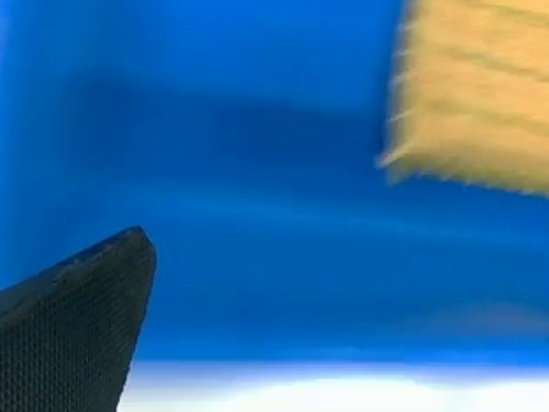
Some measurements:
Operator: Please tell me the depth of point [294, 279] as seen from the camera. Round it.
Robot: around 43cm
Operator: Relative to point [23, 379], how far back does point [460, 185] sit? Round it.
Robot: around 34cm
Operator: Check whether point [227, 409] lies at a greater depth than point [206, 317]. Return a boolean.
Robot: true
